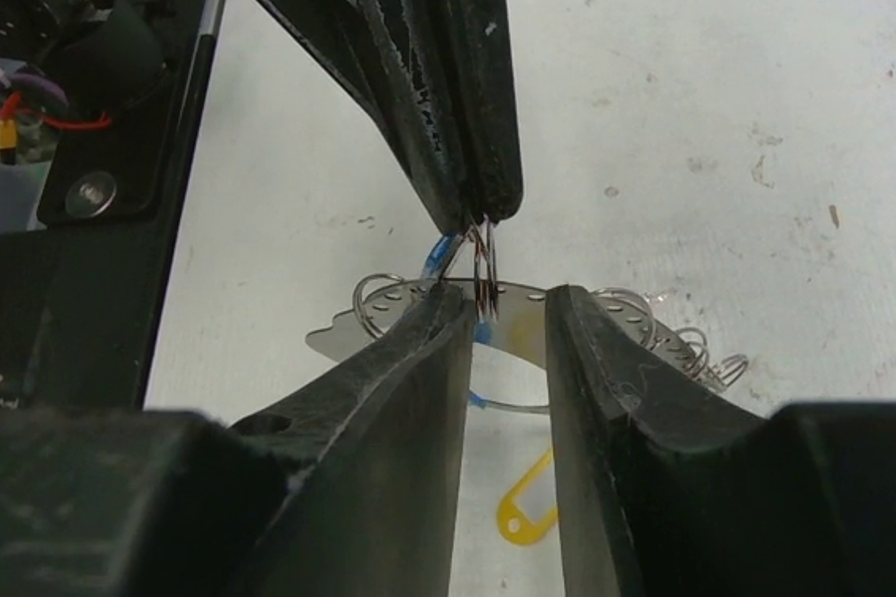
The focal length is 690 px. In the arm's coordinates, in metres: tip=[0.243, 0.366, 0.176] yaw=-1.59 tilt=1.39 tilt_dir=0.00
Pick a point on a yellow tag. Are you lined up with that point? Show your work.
Yellow tag: at (522, 533)
Where the gripper would land, going straight down: (505, 300)
Error right in the image ~ -0.016 m, after correcting for the viewing angle (in raw pixels, the point is right of the landing spot)
Error up in the image ~ -0.031 m
Image right, in the arm's axes = (cos(yaw), sin(yaw)) = (cos(-1.59), sin(-1.59)) = (-0.019, -1.000)
Image up, in the arm's axes = (-sin(yaw), cos(yaw)) = (1.000, -0.019)
Move = error right * image right + error up * image up = -0.016 * (-0.019, -1.000) + (-0.031) * (1.000, -0.019) = (-0.031, 0.017) m
Target = tip + move = (0.243, 0.366) + (-0.031, 0.017) = (0.212, 0.383) m
Distance to move = sqrt((-0.031)**2 + 0.017**2) = 0.035 m
Lined up (within 0.02 m)? 0.035 >= 0.02, so no
